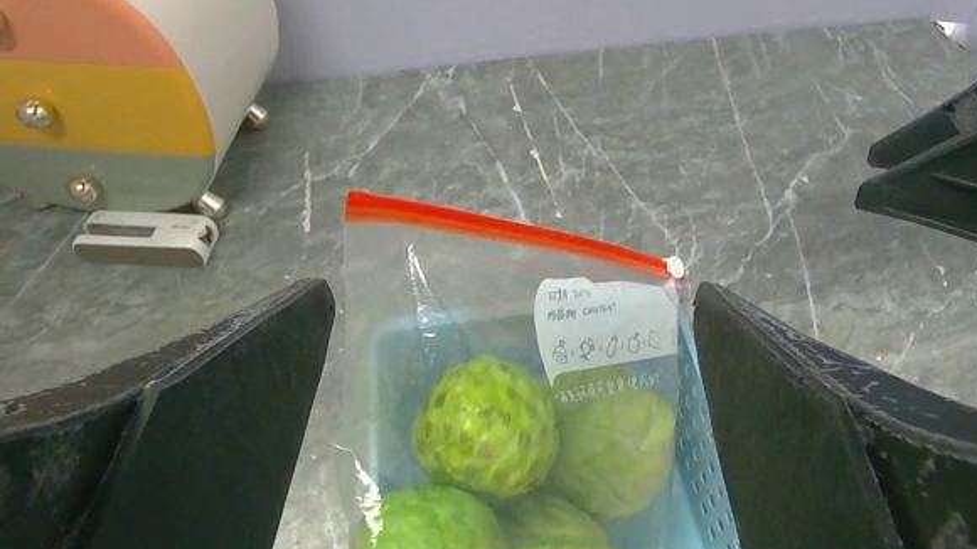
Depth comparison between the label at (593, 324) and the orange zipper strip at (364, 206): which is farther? The label.
